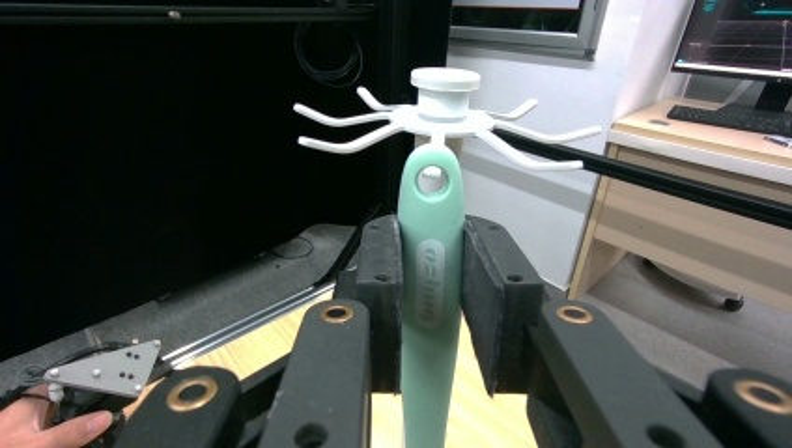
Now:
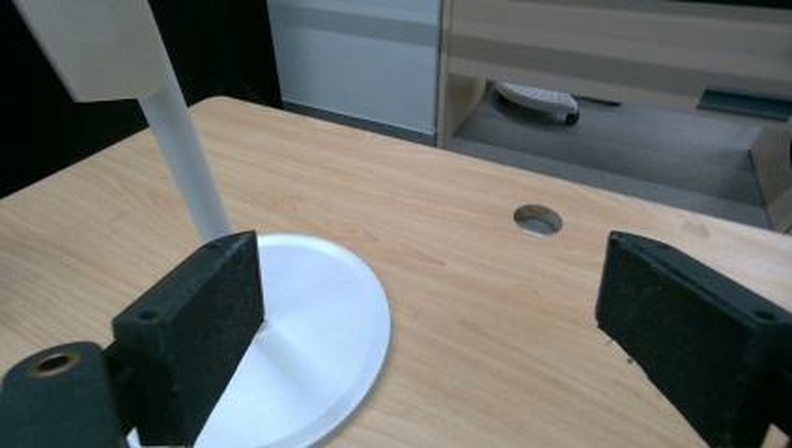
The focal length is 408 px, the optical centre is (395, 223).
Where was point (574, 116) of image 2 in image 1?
[736, 303]
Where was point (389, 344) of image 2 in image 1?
out of view
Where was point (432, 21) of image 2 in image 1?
[586, 191]
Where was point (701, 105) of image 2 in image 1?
out of view
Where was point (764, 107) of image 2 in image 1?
out of view
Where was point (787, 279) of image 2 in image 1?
out of view
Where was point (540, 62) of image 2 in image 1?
[701, 253]
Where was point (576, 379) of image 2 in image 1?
out of view
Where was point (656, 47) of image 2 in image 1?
out of view
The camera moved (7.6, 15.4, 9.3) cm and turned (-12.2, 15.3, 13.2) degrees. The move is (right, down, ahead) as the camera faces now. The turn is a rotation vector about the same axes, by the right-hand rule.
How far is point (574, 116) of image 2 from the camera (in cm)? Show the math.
Same point in image 1: (736, 303)
Lens distortion: small
Without the rotation = (736, 303) rotated by (12.2, -15.3, -13.2) degrees = (581, 154)
Shift in y = 154 - 116 = 38 px
Pixels from centre = 154 - 223 = -69 px
Depth = (focal length * move down - pixels from centre * move ahead) / shift = (408 * 15.4 - (-69) * 9.3) / 38 = (6283.2 - (-641.7)) / 38 = 6924.9 / 38 = 182.2 cm
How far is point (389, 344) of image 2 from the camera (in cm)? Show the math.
Same point in image 1: out of view, so can't triangulate
Estimated depth ≈ 31.1 cm
